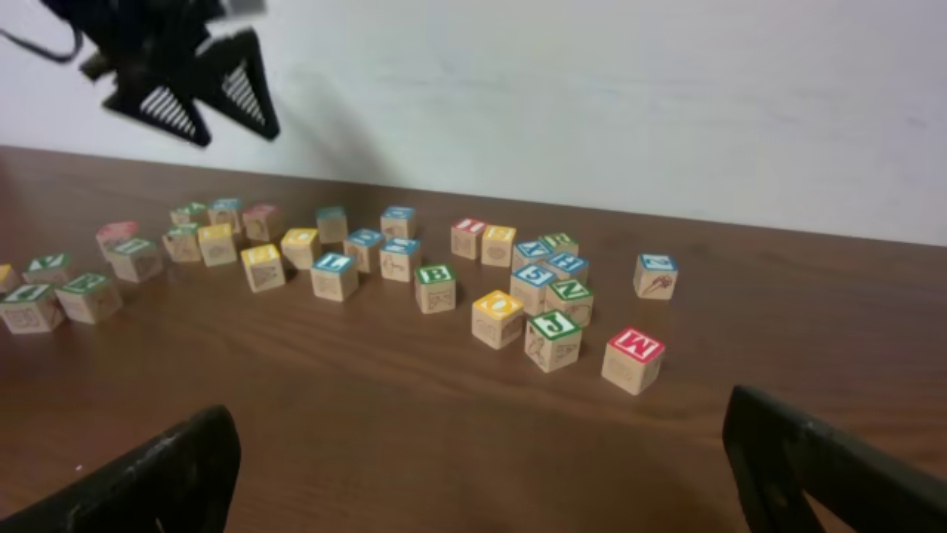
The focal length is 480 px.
As the wrist camera sees it, which direction, left or right, takes the gripper away from contact with the pale numbered cube near 656,268? -> left
If the gripper must move toward the pale numbered cube near 656,268, should it shift left or right in this view? -> right
